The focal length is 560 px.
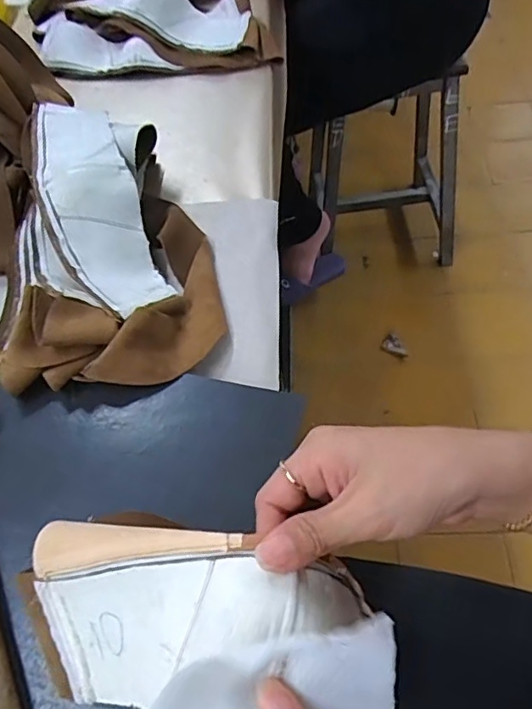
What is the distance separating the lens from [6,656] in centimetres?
33.8

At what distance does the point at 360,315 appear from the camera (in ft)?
4.447

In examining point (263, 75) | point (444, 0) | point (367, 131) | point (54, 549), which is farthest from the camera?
point (367, 131)

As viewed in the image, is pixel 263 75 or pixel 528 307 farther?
pixel 528 307

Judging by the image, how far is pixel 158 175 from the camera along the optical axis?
63.3 centimetres

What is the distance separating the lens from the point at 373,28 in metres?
1.007

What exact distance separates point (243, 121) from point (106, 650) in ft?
1.894

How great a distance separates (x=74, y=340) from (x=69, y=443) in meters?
0.079

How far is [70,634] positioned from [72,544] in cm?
4.9

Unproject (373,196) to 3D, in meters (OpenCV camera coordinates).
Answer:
(0.278, -0.408, 1.447)

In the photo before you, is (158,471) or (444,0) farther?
(444,0)

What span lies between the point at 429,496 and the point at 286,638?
3.47 inches

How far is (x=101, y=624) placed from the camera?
1.014 feet

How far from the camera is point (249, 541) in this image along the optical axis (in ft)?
0.894

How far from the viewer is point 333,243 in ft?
4.584

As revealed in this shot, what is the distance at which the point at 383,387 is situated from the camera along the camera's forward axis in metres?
1.263

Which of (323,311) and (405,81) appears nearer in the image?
(405,81)

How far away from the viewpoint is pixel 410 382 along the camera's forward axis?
1.268 metres

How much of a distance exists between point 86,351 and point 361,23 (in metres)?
0.867

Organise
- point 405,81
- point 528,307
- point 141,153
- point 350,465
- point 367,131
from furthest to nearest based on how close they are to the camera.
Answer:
point 367,131, point 528,307, point 405,81, point 141,153, point 350,465

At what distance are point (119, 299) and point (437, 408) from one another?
918 mm

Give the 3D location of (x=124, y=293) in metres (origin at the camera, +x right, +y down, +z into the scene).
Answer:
(-0.123, -0.053, 0.489)

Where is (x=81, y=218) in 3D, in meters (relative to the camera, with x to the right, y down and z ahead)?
(-0.166, -0.123, 0.506)
